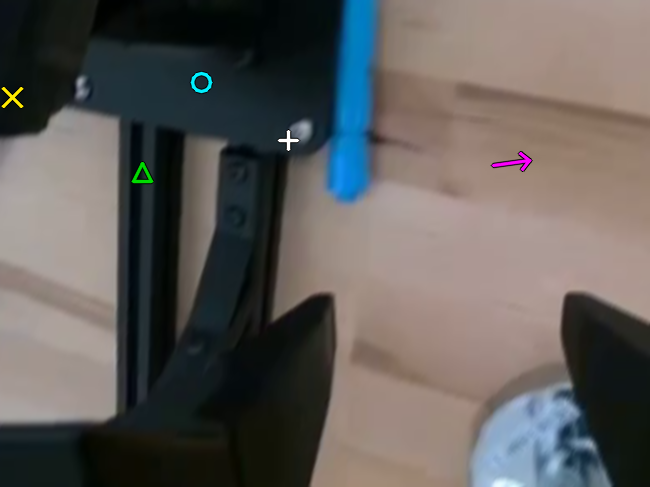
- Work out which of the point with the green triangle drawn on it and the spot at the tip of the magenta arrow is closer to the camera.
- the spot at the tip of the magenta arrow
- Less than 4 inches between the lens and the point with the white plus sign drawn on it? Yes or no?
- no
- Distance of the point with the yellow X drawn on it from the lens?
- 4.9 inches
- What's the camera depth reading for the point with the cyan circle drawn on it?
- 8.9 inches
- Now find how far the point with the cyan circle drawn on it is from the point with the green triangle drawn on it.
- 2.3 inches
